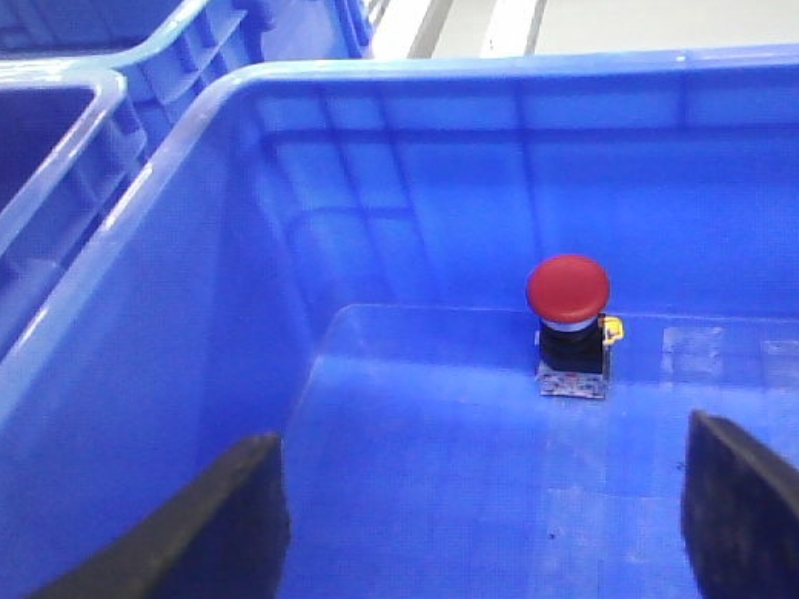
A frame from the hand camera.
How far off are the gripper fingertips from the red button, in m?
0.214

